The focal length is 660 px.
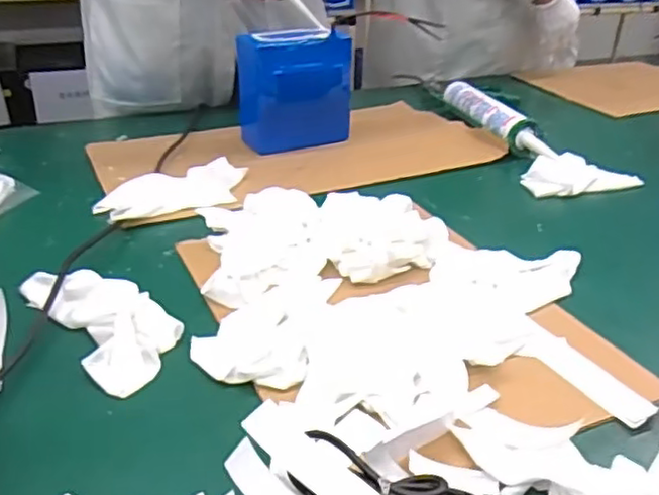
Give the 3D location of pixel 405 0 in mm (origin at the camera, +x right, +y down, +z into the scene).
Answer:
(132, -431, 1157)

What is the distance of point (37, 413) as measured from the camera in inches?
17.45

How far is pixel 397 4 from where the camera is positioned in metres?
1.175

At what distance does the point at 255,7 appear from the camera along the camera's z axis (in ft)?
3.168

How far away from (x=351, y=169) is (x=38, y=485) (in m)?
0.537

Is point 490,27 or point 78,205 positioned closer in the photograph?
point 78,205

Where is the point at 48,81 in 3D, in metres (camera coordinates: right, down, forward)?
(-1.037, -0.614, 2.444)

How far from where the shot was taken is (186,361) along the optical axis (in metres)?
0.494

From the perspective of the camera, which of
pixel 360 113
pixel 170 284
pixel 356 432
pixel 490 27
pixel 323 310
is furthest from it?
pixel 490 27

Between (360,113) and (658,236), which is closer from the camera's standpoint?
(658,236)

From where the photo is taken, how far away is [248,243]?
636 millimetres

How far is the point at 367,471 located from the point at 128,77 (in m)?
0.774

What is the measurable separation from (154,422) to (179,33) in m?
0.663

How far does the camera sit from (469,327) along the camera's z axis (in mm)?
514

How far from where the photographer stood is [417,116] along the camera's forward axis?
97.7 cm

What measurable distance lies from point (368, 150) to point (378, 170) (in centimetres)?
5.6

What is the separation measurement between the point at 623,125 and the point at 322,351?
28.41 inches

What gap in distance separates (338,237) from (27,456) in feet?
1.062

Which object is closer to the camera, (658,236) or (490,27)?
(658,236)

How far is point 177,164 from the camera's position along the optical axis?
799 mm

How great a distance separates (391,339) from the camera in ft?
1.614

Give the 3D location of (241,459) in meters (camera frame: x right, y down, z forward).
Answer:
(-0.047, 0.113, 0.353)

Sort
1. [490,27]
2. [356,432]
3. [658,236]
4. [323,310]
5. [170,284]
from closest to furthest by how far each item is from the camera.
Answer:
[356,432] → [323,310] → [170,284] → [658,236] → [490,27]
